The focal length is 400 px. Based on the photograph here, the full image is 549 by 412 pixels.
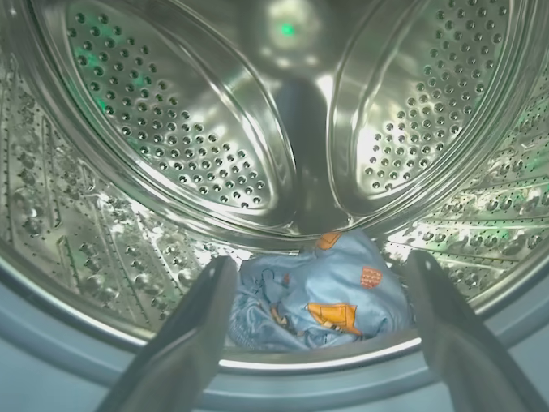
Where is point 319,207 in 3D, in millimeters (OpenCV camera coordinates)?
(54, 2, 474)

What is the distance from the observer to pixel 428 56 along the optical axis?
0.394 m

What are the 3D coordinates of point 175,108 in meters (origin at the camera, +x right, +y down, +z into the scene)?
(-0.100, -0.099, 0.430)

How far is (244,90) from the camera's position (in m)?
0.413

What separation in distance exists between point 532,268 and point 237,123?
0.322 metres

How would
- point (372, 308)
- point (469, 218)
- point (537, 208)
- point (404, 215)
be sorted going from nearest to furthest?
point (372, 308), point (537, 208), point (469, 218), point (404, 215)

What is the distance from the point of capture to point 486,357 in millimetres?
66

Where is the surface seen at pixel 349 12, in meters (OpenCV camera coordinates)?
(0.070, -0.182, 0.373)

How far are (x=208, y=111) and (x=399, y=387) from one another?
33.1 centimetres

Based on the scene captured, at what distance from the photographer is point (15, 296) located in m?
0.189

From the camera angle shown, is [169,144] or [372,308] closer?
[372,308]

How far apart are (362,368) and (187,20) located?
1.134 feet

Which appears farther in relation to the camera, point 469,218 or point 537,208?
point 469,218

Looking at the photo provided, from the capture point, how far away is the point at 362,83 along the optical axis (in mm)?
406

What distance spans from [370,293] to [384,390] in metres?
0.093

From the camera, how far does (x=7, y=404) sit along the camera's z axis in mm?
153

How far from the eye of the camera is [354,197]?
467 millimetres

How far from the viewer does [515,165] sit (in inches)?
14.60

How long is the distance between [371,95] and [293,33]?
0.100 metres

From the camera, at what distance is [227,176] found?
46.3 centimetres

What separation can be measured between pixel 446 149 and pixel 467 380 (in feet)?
1.377

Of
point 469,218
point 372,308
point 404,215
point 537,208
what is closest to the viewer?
point 372,308
